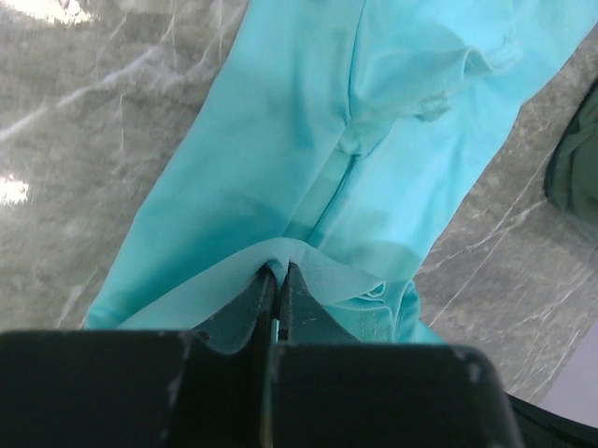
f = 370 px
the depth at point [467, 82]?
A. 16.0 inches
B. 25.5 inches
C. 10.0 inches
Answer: C.
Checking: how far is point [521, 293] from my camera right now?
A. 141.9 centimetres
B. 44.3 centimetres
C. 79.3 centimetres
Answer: B.
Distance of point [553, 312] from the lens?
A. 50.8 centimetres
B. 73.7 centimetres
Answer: A.
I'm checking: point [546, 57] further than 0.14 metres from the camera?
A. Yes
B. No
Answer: A.
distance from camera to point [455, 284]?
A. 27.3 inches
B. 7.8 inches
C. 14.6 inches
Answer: C.
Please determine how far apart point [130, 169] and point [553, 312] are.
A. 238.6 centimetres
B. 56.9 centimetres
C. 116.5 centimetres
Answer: B.
